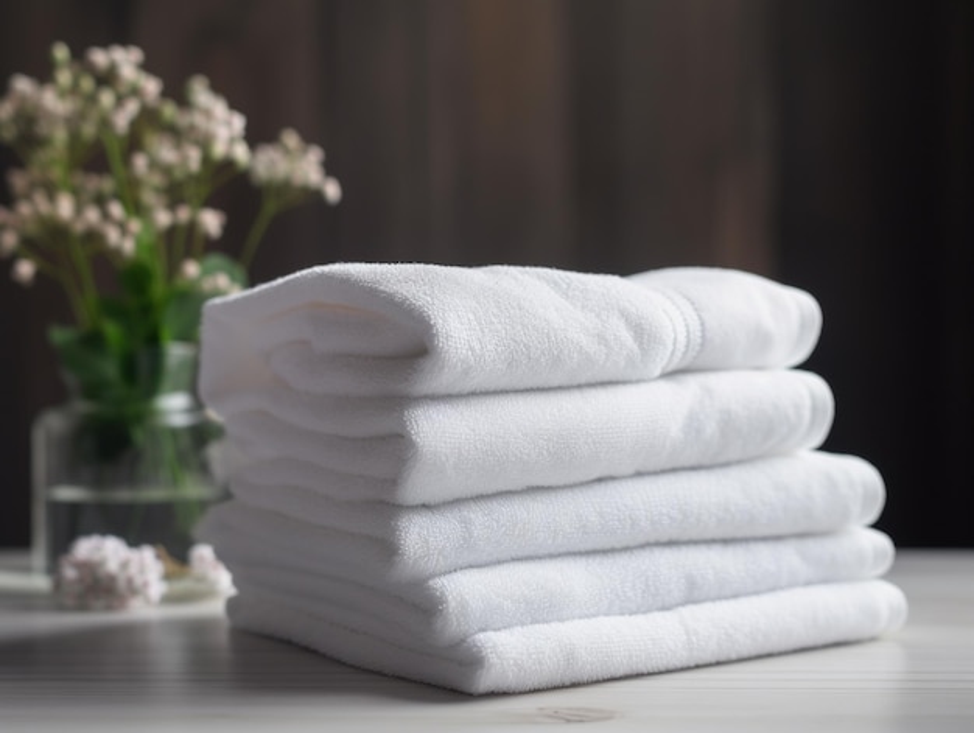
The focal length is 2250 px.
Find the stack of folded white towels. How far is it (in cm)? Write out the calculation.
Position in the image: (536, 470)
Opposite edges: (231, 439), (878, 508)
Size in the image = √((878 − 231)² + (508 − 439)²) = 651 px
Physical size ≈ 30.9 cm
Depth = focal length × physical size / size in the image = 2250 × 30.9 / 651 = 106.8 cm
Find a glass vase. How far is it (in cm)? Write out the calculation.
Position in the image: (126, 462)
Opposite edges: (33, 551), (196, 396)
Size in the image = √((196 − 33)² + (551 − 396)²) = 225 px
Physical size ≈ 13.5 cm
Depth = focal length × physical size / size in the image = 2250 × 13.5 / 225 = 135.0 cm
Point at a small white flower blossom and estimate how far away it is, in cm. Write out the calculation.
Position in the image: (108, 575)
Opposite edges: (56, 575), (162, 576)
Size in the image = √((162 − 56)² + (576 − 575)²) = 106 px
Physical size ≈ 6.0 cm
Depth = focal length × physical size / size in the image = 2250 × 6.0 / 106 = 127.4 cm
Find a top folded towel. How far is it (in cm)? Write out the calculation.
Position in the image: (500, 329)
Opposite edges: (206, 338), (817, 319)
Size in the image = √((817 − 206)² + (338 − 319)²) = 611 px
Physical size ≈ 28.7 cm
Depth = focal length × physical size / size in the image = 2250 × 28.7 / 611 = 105.7 cm
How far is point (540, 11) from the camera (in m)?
1.711
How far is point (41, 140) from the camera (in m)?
1.388
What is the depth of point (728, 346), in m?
1.118
